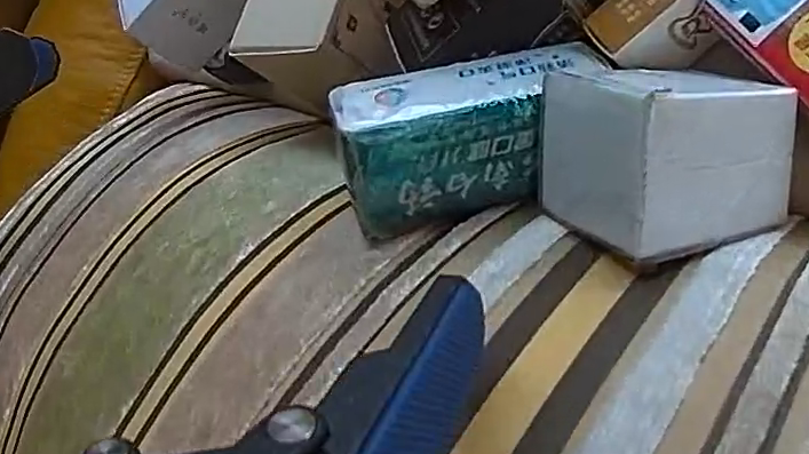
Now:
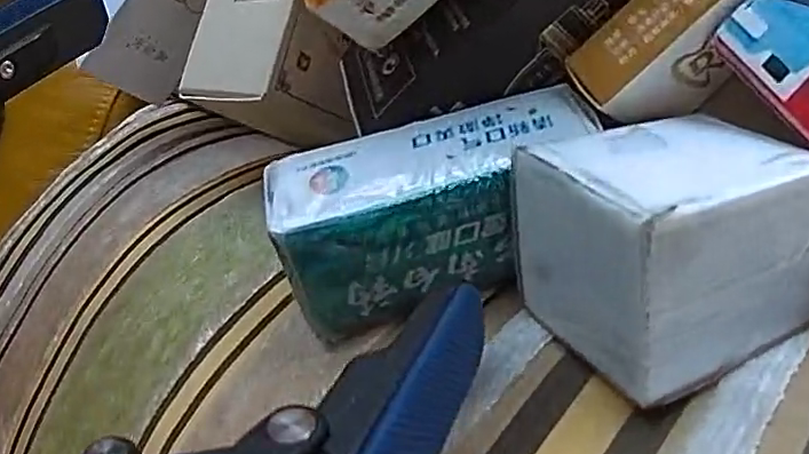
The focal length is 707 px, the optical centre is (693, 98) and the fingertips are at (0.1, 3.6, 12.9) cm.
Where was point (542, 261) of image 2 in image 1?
[562, 159]
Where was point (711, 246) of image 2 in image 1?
[701, 134]
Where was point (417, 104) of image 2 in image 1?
[458, 51]
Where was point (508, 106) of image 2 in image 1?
[535, 54]
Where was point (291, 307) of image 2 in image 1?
[336, 217]
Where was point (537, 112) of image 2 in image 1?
[559, 57]
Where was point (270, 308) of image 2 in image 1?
[313, 223]
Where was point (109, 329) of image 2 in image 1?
[144, 253]
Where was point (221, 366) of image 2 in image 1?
[261, 272]
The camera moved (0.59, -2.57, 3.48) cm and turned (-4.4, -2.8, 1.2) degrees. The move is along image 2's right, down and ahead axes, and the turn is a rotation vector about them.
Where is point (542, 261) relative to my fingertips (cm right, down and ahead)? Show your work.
Match in image 1: (562, 159)
Lens distortion: small
With the camera's turn undone = (562, 159) rotated by (4.4, 2.8, -1.2) degrees = (599, 107)
Parallax in y = 107 - 261 = -154 px
Pixels from centre = 107 - 98 = 9 px
Depth = (focal length × move down - pixels from centre × move ahead) / parallax = (707 × (-2.57) - 9 × 3.48) / (-154) = (-1816.99 - 31.32) / (-154) = -1848.31 / (-154) = 12.0 cm
Right of the camera = (x - centre x) × depth / focal length = (542 - 693) × 12.0 / 707 = -2.6 cm
Down from the camera = (y - centre y) × depth / focal length = (261 - 98) × 12.0 / 707 = 2.8 cm
Offset = (right, down, depth) - fingertips = (-2.6, 2.8, 12.0) - (0.1, 3.6, 12.9) = (-2.7, -0.8, -0.9) cm
Between the fingers? maybe
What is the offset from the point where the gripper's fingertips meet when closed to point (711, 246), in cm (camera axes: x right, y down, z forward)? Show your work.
Match in image 1: (701, 134)
Lens distortion: small
With the camera's turn undone = (701, 134) rotated by (4.4, 2.8, -1.2) degrees = (736, 79)
Parallax in y = 79 - 246 = -167 px
Pixels from centre = 79 - 98 = -19 px
Depth = (focal length × move down - pixels from centre × move ahead) / parallax = (707 × (-2.57) - (-19) × 3.48) / (-167) = (-1816.99 - (-66.12)) / (-167) = -1750.87 / (-167) = 10.5 cm
Right of the camera = (x - centre x) × depth / focal length = (711 - 693) × 10.5 / 707 = 0.3 cm
Down from the camera = (y - centre y) × depth / focal length = (246 - 98) × 10.5 / 707 = 2.2 cm
Offset = (right, down, depth) - fingertips = (0.3, 2.2, 10.5) - (0.1, 3.6, 12.9) = (0.2, -1.4, -2.4) cm
Between the fingers? no
